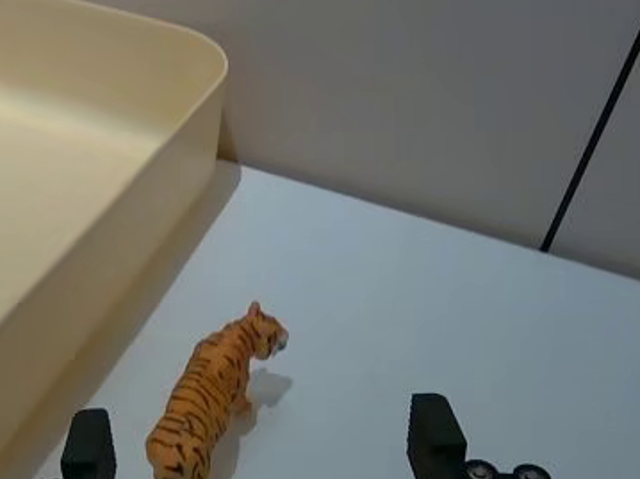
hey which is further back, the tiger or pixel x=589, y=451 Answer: Pixel x=589, y=451.
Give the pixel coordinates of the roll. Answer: Can't see any roll.
